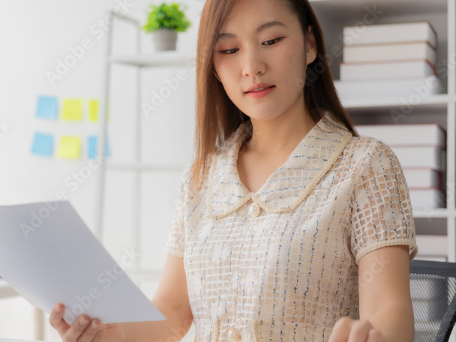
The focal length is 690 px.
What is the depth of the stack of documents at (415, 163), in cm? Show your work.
Edges: (358, 133), (445, 133)
Real size ≈ 25.0 cm
Size in pixels = 445 - 358 = 87 px
Depth = focal length × real size / size in pixels = 690 × 25.0 / 87 = 198.3 cm
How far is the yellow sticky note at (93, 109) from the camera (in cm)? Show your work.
Edges: (93, 99), (93, 121)
Real size ≈ 9.4 cm
Size in pixels = 121 - 99 = 22 px
Depth = focal length × real size / size in pixels = 690 × 9.4 / 22 = 294.8 cm
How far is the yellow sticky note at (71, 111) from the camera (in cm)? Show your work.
Edges: (71, 98), (71, 120)
Real size ≈ 9.5 cm
Size in pixels = 120 - 98 = 22 px
Depth = focal length × real size / size in pixels = 690 × 9.5 / 22 = 298.0 cm
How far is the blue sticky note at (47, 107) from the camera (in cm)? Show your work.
Edges: (47, 96), (47, 119)
Real size ≈ 10.0 cm
Size in pixels = 119 - 96 = 23 px
Depth = focal length × real size / size in pixels = 690 × 10.0 / 23 = 300.0 cm
